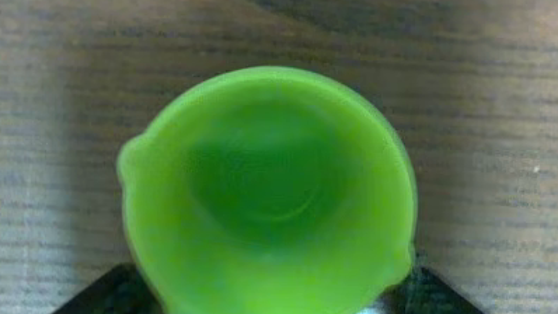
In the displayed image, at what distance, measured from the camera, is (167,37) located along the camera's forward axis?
91 millimetres

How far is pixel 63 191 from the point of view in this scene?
9.6cm

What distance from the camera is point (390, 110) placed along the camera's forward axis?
95 mm

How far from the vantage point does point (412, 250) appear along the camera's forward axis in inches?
3.92

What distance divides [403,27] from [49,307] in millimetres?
97

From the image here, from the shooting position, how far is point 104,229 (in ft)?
0.320

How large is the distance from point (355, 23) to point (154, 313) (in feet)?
0.238

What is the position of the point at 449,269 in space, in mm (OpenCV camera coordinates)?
(38, 25, 102)

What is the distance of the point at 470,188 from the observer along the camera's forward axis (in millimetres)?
99

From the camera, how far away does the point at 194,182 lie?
0.298ft

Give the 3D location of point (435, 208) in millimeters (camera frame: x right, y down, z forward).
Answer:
(34, 11, 99)

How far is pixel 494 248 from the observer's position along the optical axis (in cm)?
10.2

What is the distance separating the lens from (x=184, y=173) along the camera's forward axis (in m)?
0.089

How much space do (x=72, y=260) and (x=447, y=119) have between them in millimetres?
86

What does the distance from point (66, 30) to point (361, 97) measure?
61 mm

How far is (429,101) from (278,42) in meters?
0.034

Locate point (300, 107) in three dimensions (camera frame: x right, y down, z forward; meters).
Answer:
(0.004, -0.009, 0.086)

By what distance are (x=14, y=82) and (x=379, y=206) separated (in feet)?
0.252
